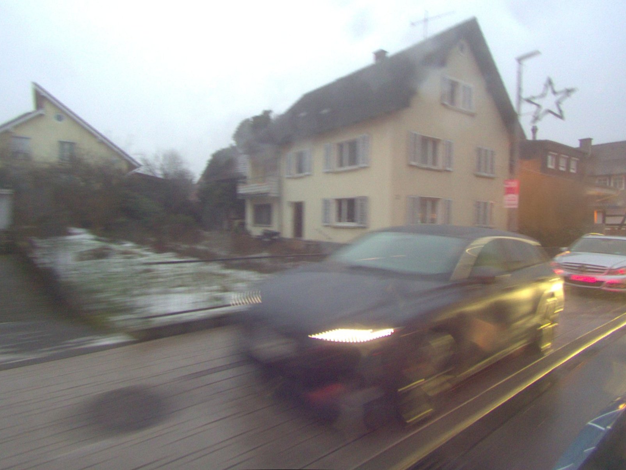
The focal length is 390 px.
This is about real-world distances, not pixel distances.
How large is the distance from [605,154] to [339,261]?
3858cm

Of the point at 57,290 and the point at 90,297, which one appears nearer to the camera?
the point at 90,297

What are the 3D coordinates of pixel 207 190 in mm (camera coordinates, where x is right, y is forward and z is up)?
(-8045, 29218, 3253)

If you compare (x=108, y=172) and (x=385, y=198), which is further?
(x=108, y=172)

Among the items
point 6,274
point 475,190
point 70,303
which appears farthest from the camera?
point 475,190

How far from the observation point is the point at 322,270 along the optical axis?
391 centimetres

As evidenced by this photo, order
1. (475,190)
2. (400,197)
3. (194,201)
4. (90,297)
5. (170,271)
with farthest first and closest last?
(194,201)
(475,190)
(400,197)
(170,271)
(90,297)

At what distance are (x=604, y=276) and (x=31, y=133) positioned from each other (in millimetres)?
40880

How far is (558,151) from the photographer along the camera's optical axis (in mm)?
23775

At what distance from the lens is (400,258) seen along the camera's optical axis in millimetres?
5356

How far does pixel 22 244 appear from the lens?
13627mm

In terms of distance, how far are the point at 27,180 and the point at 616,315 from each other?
2664 cm

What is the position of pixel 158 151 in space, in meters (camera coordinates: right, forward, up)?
(-12.80, 31.40, 6.64)

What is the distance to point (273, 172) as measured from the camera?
2377 cm

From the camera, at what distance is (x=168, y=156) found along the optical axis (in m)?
31.7

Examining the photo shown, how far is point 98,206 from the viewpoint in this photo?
22.3 m

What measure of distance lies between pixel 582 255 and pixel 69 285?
11.4 m

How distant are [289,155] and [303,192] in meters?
2.40

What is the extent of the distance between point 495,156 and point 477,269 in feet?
58.3

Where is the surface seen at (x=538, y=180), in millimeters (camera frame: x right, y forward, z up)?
(11939, 21360, 2799)

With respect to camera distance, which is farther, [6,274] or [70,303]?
[6,274]

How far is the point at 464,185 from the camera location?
708 inches

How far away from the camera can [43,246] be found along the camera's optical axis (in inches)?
605
